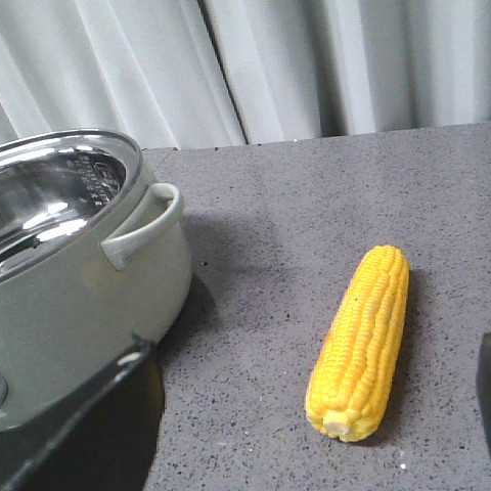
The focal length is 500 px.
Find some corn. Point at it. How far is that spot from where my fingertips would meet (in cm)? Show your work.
Where the fingertips would meet: at (319, 370), depth ≈ 11.7 cm
Corn: at (349, 388), depth ≈ 29.2 cm
Ahead = object depth - fingertip depth = 29.2 - 11.7 = 17.5 cm
Right of the fingertips ≈ 1.9 cm
Down from the fingertips ≈ 5.7 cm
Straight-line distance = sqrt(ahead^2 + right^2 + down^2) = sqrt(17.5^2 + 1.9^2 + 5.7^2) = 18.5 cm
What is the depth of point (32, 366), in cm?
32.6
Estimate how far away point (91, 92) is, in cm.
73.3
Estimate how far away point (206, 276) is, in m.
0.480
